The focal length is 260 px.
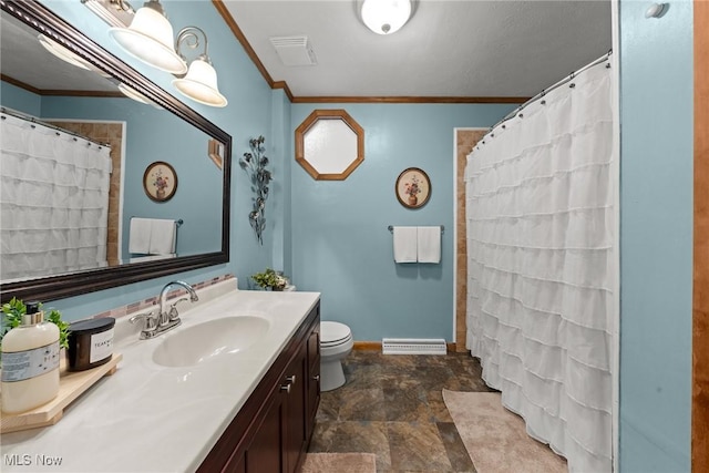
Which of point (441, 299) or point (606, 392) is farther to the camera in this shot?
point (441, 299)

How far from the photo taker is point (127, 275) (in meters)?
0.96

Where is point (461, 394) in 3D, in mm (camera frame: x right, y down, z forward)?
(754, 1117, 1864)

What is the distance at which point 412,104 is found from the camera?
249 cm

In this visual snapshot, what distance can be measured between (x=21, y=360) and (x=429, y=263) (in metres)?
2.40

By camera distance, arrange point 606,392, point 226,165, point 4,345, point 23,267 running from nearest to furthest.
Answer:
1. point 4,345
2. point 23,267
3. point 606,392
4. point 226,165

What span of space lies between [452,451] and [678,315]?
1.21m

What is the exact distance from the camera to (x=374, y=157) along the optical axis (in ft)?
8.27

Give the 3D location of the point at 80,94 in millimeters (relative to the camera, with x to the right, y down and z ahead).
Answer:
(-848, -438, 817)

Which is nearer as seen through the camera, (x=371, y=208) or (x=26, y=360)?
(x=26, y=360)

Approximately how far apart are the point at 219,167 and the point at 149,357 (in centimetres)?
106

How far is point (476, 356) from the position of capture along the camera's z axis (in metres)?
2.24

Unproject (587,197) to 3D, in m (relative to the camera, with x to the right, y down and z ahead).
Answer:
(1.05, -0.17, 1.19)

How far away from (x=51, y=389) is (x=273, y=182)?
1914 millimetres

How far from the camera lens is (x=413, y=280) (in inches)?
99.7

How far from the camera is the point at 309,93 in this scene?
2.45 metres

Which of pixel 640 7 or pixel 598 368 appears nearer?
pixel 640 7

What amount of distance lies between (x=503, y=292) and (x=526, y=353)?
0.39 m

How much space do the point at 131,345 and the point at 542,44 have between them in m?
2.79

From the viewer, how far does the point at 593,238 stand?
1179mm

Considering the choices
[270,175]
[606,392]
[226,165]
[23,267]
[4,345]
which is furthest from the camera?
[270,175]

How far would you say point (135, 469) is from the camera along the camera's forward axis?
0.41 m

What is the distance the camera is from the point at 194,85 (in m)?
1.09
